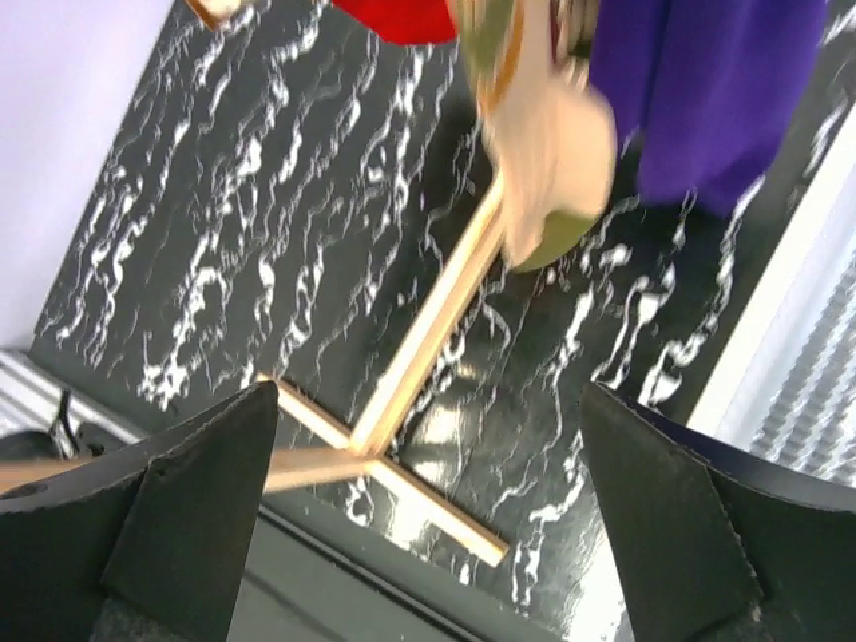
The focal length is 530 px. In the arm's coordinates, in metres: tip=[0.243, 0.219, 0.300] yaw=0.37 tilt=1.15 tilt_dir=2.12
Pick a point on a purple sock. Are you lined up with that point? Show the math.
Purple sock: at (709, 94)
Spot straight below the gripper: (568, 432)
Error right in the image ≈ 0.106 m
Error up in the image ≈ 0.166 m
Image right, in the arm's axes = (cos(yaw), sin(yaw)) = (cos(0.37), sin(0.37)) = (0.932, 0.362)
Image up, in the arm's axes = (-sin(yaw), cos(yaw)) = (-0.362, 0.932)
Move = error right × image right + error up × image up = 0.106 × (0.932, 0.362) + 0.166 × (-0.362, 0.932) = (0.039, 0.193) m
New position = tip + move = (0.243, 0.219) + (0.039, 0.193) = (0.282, 0.412) m
Length of the move = √(0.039² + 0.193²) = 0.197 m
Lined up (within 0.02 m)? 0.197 ≥ 0.02, so no
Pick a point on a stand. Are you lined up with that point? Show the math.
Stand: at (423, 348)
Spot straight below the gripper: (568, 432)
Error right in the image ≈ -0.110 m
Error up in the image ≈ 0.071 m
Image right, in the arm's axes = (cos(yaw), sin(yaw)) = (cos(0.37), sin(0.37)) = (0.932, 0.362)
Image up, in the arm's axes = (-sin(yaw), cos(yaw)) = (-0.362, 0.932)
Move = error right × image right + error up × image up = -0.110 × (0.932, 0.362) + 0.071 × (-0.362, 0.932) = (-0.128, 0.026) m
New position = tip + move = (0.243, 0.219) + (-0.128, 0.026) = (0.115, 0.245) m
Length of the move = √((-0.128)² + 0.026²) = 0.131 m
Lined up (within 0.02 m)? 0.131 ≥ 0.02, so no
